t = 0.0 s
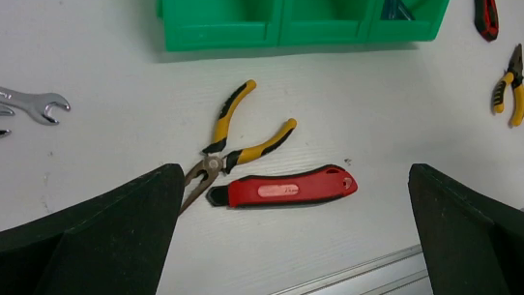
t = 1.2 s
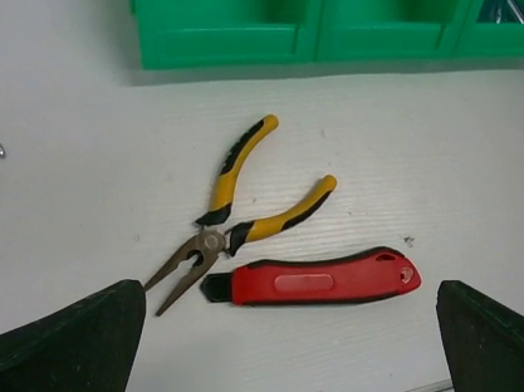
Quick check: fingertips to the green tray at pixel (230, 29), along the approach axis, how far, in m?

Roughly 0.221 m ahead of the tips.

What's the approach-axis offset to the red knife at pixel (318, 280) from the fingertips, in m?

0.111 m from the fingertips.

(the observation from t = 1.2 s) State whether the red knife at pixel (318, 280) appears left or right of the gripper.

The answer is right.

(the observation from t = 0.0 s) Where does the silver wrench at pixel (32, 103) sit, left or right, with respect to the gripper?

Left, I think.

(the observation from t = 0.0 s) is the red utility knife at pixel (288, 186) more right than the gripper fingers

no

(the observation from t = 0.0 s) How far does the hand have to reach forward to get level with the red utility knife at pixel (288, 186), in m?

Roughly 0.119 m ahead of the tips.

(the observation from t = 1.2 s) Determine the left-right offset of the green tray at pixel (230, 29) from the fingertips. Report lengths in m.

0.044 m left.

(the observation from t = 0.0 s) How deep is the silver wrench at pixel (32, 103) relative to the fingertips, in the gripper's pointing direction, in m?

Roughly 0.144 m ahead of the tips.

